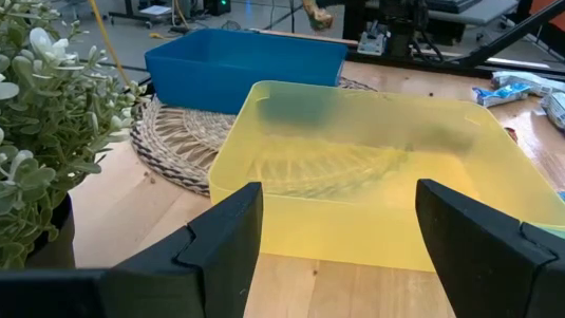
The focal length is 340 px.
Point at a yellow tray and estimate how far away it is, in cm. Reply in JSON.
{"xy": [339, 147], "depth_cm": 41.1}
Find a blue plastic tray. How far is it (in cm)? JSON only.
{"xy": [208, 66], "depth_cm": 42.7}
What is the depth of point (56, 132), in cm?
14.7
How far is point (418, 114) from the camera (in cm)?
39.0
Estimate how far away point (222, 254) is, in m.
0.069
